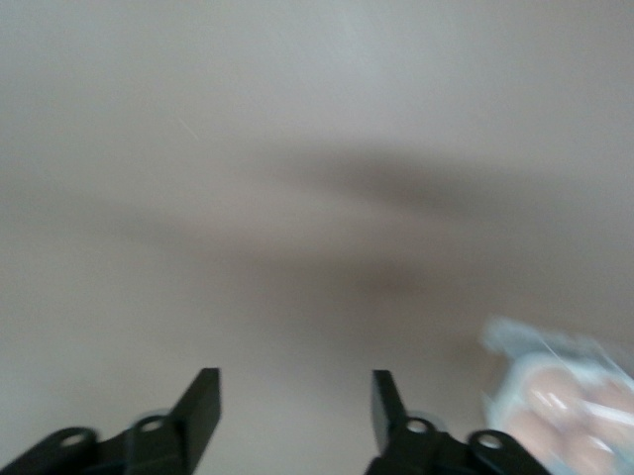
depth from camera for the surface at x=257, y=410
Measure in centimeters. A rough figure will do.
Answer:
40 cm or so.
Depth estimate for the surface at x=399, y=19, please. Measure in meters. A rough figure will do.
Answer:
Its depth is about 0.26 m.
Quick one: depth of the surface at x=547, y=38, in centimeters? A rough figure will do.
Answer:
26 cm or so.
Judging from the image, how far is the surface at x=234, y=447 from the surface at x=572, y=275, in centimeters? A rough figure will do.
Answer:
It's about 38 cm.
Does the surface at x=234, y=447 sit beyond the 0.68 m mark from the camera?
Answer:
no
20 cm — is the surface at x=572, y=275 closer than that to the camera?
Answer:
no
